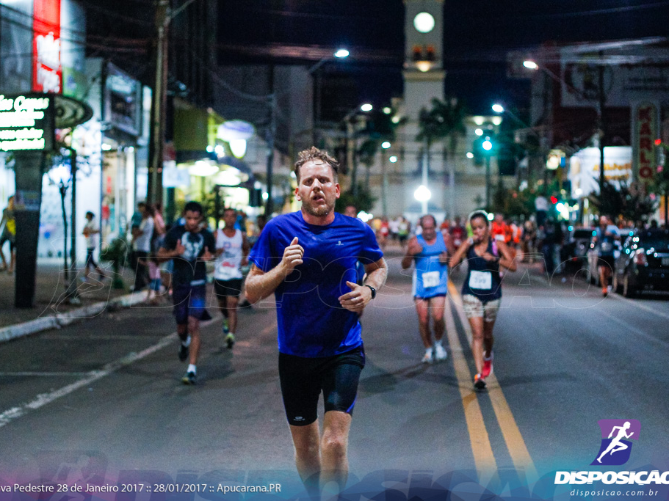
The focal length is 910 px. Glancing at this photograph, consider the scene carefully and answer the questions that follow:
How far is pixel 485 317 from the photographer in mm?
9323

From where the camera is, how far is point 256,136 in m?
53.0

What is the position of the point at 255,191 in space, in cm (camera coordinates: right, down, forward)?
(-313, -234, 3564)

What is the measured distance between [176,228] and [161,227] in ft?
32.1

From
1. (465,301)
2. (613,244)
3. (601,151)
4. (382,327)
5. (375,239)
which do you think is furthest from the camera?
(601,151)

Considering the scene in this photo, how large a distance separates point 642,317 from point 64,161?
39.0 ft

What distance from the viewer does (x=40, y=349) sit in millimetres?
12165

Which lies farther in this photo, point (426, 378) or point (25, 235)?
point (25, 235)

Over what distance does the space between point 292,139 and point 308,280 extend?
66414mm

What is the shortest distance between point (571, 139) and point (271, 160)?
103 feet

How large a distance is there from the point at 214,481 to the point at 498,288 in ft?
15.1

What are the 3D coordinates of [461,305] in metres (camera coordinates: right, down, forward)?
(2.68, 1.16, 19.14)

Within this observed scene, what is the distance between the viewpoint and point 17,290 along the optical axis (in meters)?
15.7

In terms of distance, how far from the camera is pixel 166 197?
3839 cm

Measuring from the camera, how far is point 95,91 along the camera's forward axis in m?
28.2

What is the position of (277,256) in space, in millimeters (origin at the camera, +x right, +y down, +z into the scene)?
(-307, 31, 4839)

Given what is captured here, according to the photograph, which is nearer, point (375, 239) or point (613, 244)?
point (375, 239)

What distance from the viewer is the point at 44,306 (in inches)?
638

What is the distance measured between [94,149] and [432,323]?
18918 mm

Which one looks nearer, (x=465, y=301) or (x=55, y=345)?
(x=465, y=301)

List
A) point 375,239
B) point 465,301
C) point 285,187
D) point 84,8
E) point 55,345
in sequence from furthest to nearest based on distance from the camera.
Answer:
point 285,187 > point 84,8 > point 55,345 > point 465,301 > point 375,239

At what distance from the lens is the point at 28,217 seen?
53.4 ft

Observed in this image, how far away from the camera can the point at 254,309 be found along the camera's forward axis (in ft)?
59.7
